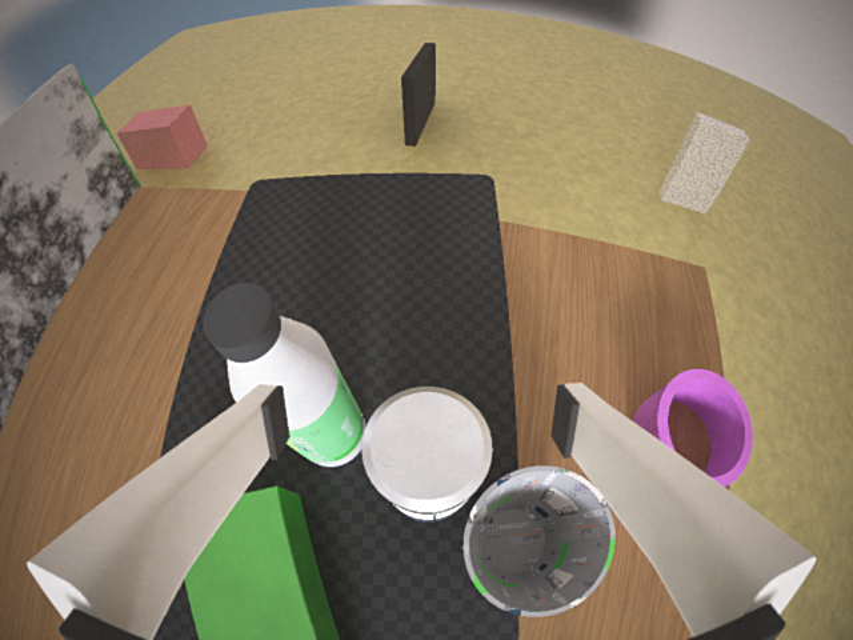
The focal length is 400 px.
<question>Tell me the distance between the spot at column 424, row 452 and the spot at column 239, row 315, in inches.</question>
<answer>3.5</answer>
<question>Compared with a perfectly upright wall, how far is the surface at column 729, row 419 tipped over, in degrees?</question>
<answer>0</answer>
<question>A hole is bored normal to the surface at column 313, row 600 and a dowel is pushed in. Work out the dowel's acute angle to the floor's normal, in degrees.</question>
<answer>90</answer>
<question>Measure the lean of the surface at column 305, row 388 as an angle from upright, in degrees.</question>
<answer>23</answer>
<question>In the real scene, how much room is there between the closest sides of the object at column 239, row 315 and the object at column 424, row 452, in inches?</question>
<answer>1.2</answer>
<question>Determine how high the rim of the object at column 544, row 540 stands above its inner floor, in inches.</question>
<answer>3.1</answer>
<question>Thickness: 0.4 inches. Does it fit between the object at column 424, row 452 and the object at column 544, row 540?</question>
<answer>No.</answer>
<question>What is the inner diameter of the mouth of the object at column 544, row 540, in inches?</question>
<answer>3.0</answer>
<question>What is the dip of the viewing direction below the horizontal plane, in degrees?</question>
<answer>59</answer>
